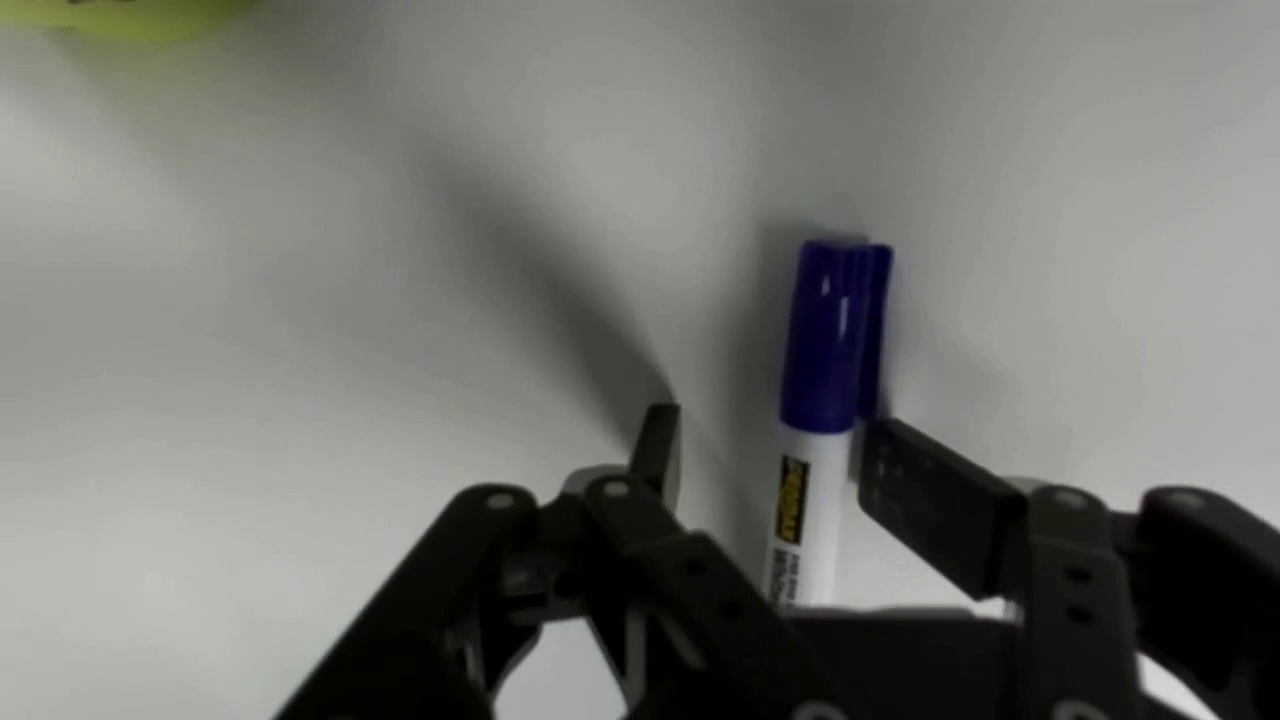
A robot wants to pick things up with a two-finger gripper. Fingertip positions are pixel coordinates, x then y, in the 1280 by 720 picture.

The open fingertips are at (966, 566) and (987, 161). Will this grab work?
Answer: No

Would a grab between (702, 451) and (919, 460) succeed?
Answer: Yes

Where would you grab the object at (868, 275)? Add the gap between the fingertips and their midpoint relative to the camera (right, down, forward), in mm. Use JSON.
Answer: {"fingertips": [[795, 589], [838, 209]], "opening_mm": 89, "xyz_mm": [37, 11, 160]}

